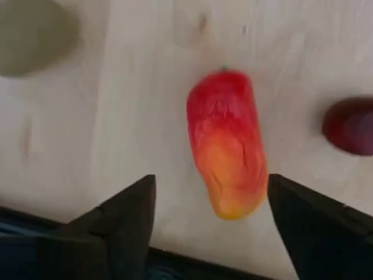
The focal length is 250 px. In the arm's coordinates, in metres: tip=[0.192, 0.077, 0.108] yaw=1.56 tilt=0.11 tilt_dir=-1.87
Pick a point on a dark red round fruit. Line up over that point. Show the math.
Dark red round fruit: at (363, 125)
Spot straight below the gripper: (212, 139)
Error right in the picture ≈ 0.102 m
Error up in the picture ≈ 0.009 m
Picture right, in the arm's axes = (cos(yaw), sin(yaw)) = (cos(1.56), sin(1.56)) = (0.011, 1.000)
Picture up, in the arm's axes = (-sin(yaw), cos(yaw)) = (-1.000, 0.011)
Move = error right × picture right + error up × picture up = 0.102 × (0.011, 1.000) + 0.009 × (-1.000, 0.011) = (-0.008, 0.102) m
Target = tip + move = (0.192, 0.077) + (-0.008, 0.102) = (0.184, 0.179) m
Length of the move = √((-0.008)² + 0.102²) = 0.102 m
Lined up before the move (within 0.02 m)? 0.102 ≥ 0.02, so no
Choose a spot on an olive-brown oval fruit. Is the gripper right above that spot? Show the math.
Olive-brown oval fruit: at (25, 36)
Spot straight below the gripper: (212, 139)
Error right in the picture ≈ -0.125 m
Error up in the picture ≈ 0.066 m
Picture right, in the arm's axes = (cos(yaw), sin(yaw)) = (cos(1.56), sin(1.56)) = (0.011, 1.000)
Picture up, in the arm's axes = (-sin(yaw), cos(yaw)) = (-1.000, 0.011)
Move = error right × picture right + error up × picture up = -0.125 × (0.011, 1.000) + 0.066 × (-1.000, 0.011) = (-0.067, -0.124) m
Target = tip + move = (0.192, 0.077) + (-0.067, -0.124) = (0.125, -0.047) m
Length of the move = √((-0.067)² + (-0.124)²) = 0.141 m
Lined up (within 0.02 m)? 0.141 ≥ 0.02, so no
